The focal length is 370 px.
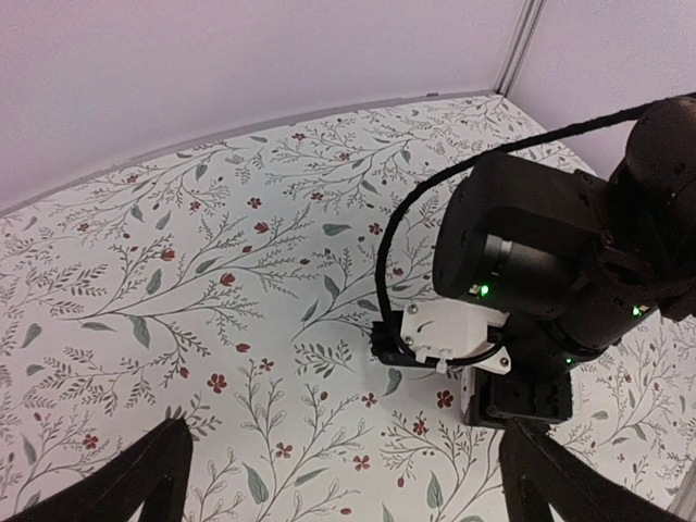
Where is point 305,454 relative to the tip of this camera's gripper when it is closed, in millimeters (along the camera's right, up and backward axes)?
(-32, -104, -171)

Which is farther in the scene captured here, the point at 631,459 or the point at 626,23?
the point at 626,23

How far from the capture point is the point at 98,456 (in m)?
0.228

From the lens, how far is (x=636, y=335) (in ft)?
1.220

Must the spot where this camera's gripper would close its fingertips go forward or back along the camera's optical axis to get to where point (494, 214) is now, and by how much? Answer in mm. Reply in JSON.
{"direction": "forward", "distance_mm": 44}

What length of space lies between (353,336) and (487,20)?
660 mm

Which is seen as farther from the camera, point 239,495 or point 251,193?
point 251,193

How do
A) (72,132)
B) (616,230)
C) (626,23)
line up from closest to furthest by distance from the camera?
(616,230) < (72,132) < (626,23)

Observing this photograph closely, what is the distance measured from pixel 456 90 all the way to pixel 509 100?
6.80 inches

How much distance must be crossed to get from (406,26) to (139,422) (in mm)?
649

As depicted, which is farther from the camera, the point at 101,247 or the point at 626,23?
the point at 626,23

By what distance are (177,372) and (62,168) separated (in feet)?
1.161

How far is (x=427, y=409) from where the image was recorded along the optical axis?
29.8cm

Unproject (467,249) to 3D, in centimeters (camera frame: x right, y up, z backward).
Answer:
(5.1, 0.2, -14.9)

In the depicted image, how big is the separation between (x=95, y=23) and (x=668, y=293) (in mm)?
548

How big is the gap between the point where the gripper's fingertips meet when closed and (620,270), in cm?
13.9

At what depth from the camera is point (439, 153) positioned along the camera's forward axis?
530mm

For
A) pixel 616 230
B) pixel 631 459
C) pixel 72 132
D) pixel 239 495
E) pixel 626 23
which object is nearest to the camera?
pixel 616 230

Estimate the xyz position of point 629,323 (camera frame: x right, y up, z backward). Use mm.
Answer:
(146, -35, -150)

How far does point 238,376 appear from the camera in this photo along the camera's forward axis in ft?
0.967

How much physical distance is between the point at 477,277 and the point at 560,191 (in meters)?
0.052

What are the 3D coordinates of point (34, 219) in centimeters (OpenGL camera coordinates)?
(-39.9, 4.6, -36.0)

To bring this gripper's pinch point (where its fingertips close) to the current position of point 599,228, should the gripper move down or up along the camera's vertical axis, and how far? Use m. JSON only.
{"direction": "up", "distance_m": 0.064}

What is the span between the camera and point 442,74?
0.658 meters

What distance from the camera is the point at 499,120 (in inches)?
25.14

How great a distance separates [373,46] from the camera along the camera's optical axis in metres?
0.536

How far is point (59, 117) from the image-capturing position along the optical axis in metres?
0.354
